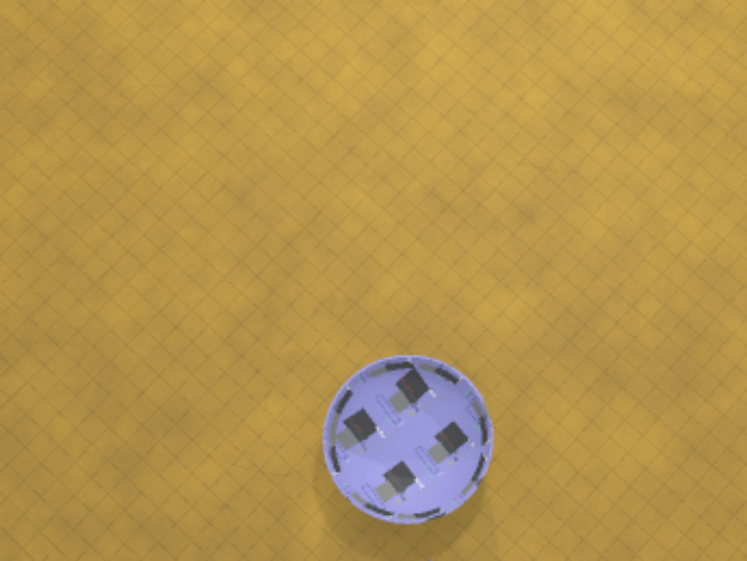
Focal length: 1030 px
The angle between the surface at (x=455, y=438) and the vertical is 62°.
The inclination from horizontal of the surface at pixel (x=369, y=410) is 30°.
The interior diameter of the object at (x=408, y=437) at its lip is 13.7 centimetres.
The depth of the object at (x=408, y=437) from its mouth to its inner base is 3.5 centimetres.
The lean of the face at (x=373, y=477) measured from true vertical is 61°.
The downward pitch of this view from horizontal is 73°.
